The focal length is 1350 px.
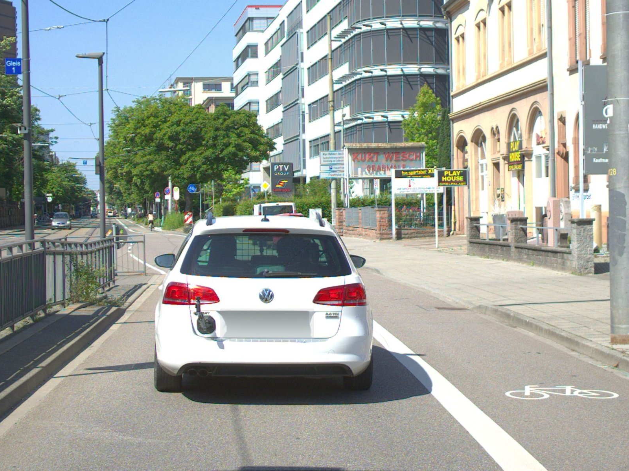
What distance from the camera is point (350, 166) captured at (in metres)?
74.4

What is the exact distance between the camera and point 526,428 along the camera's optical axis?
9.10m

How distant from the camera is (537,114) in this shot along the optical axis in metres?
42.9

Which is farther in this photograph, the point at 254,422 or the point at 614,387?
the point at 614,387

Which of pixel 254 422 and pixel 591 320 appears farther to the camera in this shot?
pixel 591 320

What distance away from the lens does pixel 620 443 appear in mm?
8584

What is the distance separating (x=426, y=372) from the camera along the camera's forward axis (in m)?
12.3

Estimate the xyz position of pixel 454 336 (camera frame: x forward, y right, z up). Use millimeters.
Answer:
(15661, 1624, -1168)

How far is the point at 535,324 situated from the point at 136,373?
21.4ft

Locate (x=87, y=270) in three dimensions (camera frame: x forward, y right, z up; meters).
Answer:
(19.95, -3.37, -0.52)

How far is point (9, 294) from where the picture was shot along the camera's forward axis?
13.6m

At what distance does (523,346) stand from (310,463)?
6.86 m

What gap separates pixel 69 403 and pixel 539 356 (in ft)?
17.1

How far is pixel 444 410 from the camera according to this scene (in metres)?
9.96

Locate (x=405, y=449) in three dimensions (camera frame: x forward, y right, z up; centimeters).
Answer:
(838, 56, -132)

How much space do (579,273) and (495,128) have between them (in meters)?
23.6

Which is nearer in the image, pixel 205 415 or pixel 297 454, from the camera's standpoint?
pixel 297 454

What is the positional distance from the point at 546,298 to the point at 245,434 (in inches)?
467

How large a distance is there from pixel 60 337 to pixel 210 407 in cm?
449

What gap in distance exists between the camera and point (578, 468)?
782 centimetres

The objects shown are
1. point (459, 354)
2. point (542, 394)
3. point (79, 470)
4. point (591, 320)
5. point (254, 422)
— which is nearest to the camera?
point (79, 470)

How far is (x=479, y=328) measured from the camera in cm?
1657

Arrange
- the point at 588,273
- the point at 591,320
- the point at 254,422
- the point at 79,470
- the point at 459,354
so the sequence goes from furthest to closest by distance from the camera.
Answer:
the point at 588,273, the point at 591,320, the point at 459,354, the point at 254,422, the point at 79,470
